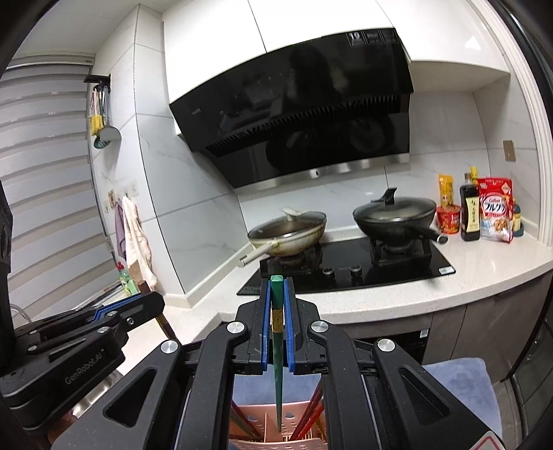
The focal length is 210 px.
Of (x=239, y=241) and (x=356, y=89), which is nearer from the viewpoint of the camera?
(x=356, y=89)

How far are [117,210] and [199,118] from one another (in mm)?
496

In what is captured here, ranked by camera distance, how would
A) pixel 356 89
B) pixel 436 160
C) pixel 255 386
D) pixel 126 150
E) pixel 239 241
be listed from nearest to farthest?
1. pixel 255 386
2. pixel 356 89
3. pixel 126 150
4. pixel 436 160
5. pixel 239 241

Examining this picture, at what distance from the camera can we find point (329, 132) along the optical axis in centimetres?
79.0

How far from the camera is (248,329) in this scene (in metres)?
0.081

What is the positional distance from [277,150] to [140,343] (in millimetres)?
930

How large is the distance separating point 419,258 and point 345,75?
0.654 m

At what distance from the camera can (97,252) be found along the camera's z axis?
0.756 m

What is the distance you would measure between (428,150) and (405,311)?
0.785m

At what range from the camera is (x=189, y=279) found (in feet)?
2.489

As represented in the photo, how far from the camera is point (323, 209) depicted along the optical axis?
105.6 centimetres

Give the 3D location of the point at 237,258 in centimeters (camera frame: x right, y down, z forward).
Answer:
(-20.5, 12.9, 106.7)

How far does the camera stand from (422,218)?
548mm

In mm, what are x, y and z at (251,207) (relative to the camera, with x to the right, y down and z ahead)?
(-148, -139, 1178)

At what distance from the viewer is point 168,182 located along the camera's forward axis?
0.719 meters

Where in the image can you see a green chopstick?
(277, 363)

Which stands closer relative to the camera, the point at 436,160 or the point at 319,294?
the point at 319,294

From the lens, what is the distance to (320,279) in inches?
28.19
